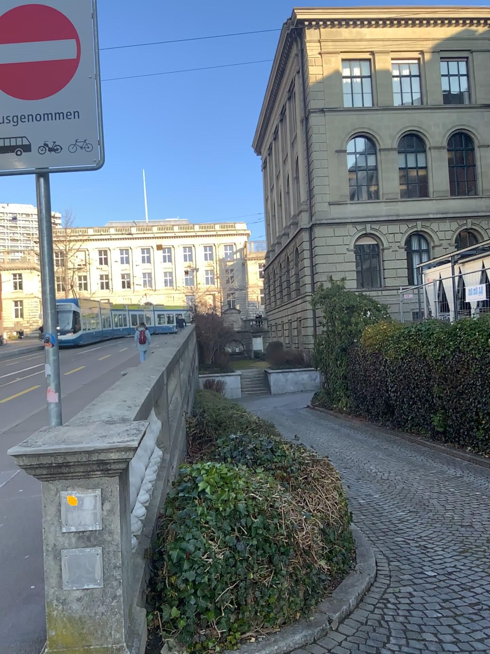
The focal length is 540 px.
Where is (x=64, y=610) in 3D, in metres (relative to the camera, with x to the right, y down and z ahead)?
(-0.77, 1.24, 2.32)

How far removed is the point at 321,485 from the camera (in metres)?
4.32

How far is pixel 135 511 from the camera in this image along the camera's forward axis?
2.56 meters

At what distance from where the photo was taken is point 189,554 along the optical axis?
2811mm

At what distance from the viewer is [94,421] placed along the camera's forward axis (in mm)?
2676

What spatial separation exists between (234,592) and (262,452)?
178 cm

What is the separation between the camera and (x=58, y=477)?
2312 mm

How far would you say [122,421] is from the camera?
8.74ft

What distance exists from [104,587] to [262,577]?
1.00m

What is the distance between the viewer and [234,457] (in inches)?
182

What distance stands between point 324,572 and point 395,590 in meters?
0.65

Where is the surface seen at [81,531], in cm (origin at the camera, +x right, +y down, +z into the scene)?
(-69, 90, 232)

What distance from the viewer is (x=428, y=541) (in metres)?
4.84

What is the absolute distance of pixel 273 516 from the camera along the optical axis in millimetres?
3127

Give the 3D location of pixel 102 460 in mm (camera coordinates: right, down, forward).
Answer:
(-598, 589, 2295)
